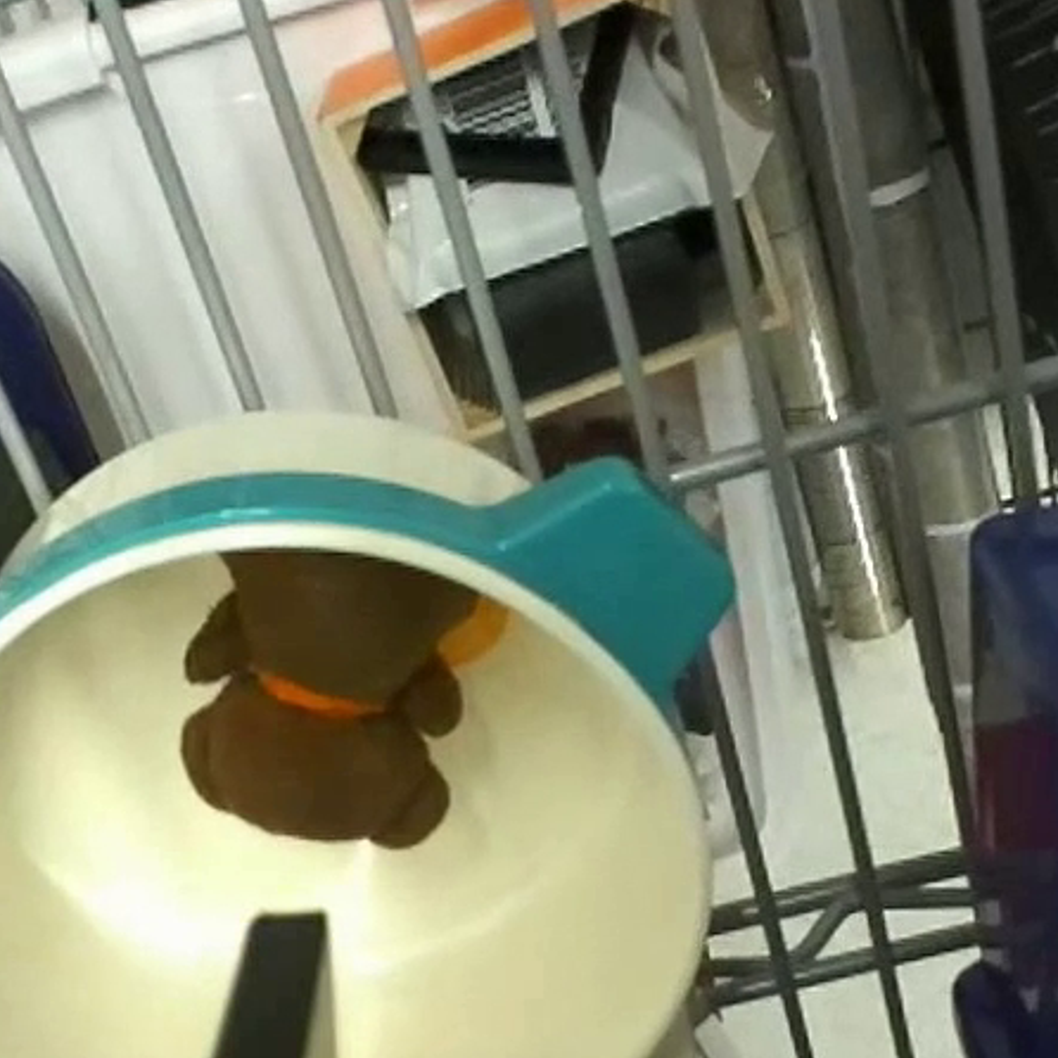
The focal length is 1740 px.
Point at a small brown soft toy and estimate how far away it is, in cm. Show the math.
Location: (321, 651)
Endpoints: (185, 656), (450, 730)
Span in the image = √((450 - 185)² + (730 - 656)²) = 275 px
Real span ≈ 4.5 cm
Depth = focal length · real span / span in the image = 1740 · 4.5 / 275 = 28.5 cm
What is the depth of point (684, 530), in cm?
24.0
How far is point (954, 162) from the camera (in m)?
0.782
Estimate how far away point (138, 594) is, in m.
0.279
